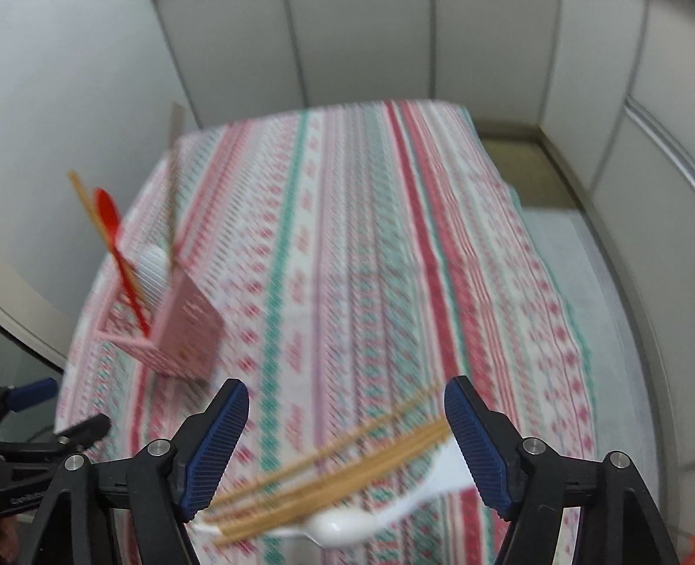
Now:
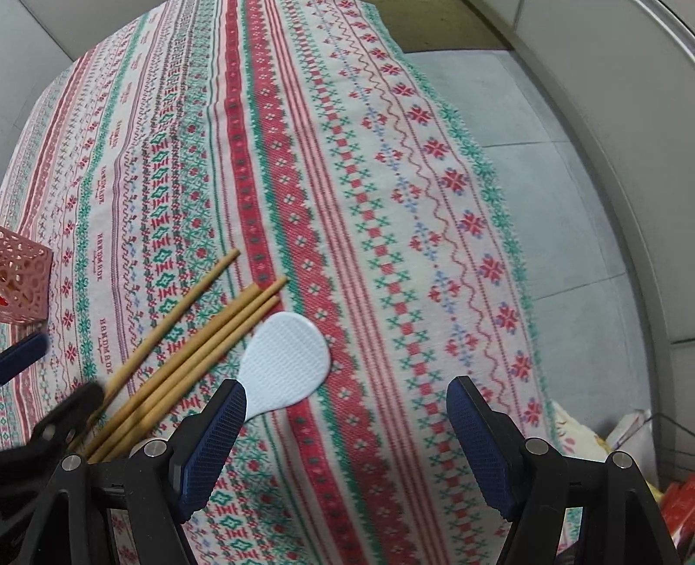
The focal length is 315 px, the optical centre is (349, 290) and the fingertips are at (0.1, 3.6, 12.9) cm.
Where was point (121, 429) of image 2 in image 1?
[298, 496]
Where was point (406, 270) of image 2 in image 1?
[540, 412]
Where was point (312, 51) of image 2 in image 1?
[482, 233]
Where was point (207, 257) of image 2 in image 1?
[414, 383]
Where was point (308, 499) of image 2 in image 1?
[459, 554]
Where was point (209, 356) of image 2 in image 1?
[406, 452]
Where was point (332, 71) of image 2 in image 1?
[500, 258]
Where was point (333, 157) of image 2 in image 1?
[503, 330]
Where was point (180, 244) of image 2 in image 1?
[390, 367]
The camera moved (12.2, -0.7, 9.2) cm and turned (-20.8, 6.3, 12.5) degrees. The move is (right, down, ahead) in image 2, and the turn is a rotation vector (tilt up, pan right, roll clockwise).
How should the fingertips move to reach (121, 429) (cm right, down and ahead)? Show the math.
Match in image 1: (298, 496)
Lens distortion: too large to triangulate
Estimated depth: about 16.3 cm
Right of the camera: about -16.1 cm
Down from the camera: about 9.8 cm
Offset = (right, down, depth) - fingertips = (-16.1, 9.8, 16.3) - (0.1, 3.6, 12.9) = (-16.2, 6.2, 3.4) cm
Is that point where the fingertips would close? no
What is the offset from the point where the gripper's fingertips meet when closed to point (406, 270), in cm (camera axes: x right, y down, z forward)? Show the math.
Match in image 1: (540, 412)
Lens distortion: too large to triangulate
Estimated depth: about 17.1 cm
Right of the camera = (x - centre x) * depth / focal length = (406 - 349) * 17.1 / 315 = 3.1 cm
Down from the camera = (y - centre y) * depth / focal length = (270 - 290) * 17.1 / 315 = -1.1 cm
Offset = (right, down, depth) - fingertips = (3.1, -1.1, 17.1) - (0.1, 3.6, 12.9) = (3.0, -4.7, 4.2) cm
Is that point where the fingertips would close? no
